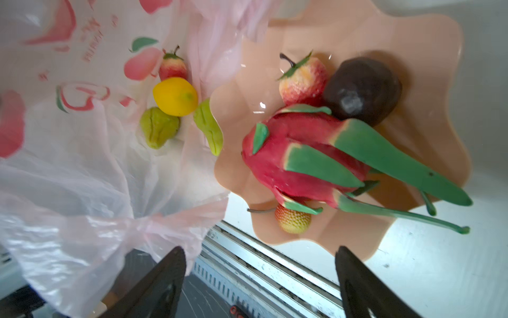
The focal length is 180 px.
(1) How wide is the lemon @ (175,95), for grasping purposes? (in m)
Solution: Around 0.069 m, I'd say.
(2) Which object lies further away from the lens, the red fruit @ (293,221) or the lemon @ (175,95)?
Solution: The lemon is deeper.
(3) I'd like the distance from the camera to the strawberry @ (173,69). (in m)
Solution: That's 0.330 m.
